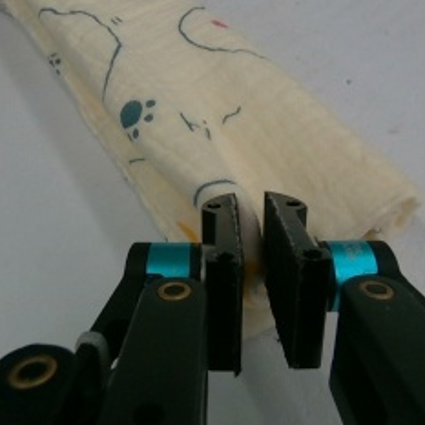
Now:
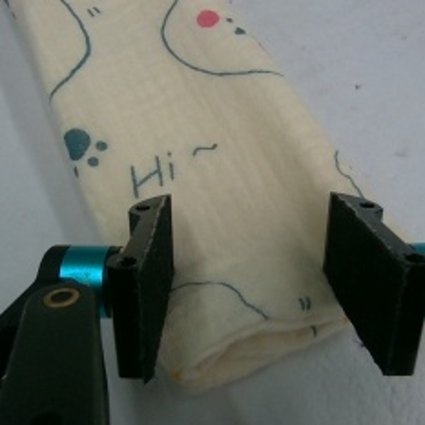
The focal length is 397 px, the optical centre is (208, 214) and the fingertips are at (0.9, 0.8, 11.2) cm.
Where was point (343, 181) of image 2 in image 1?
[344, 161]
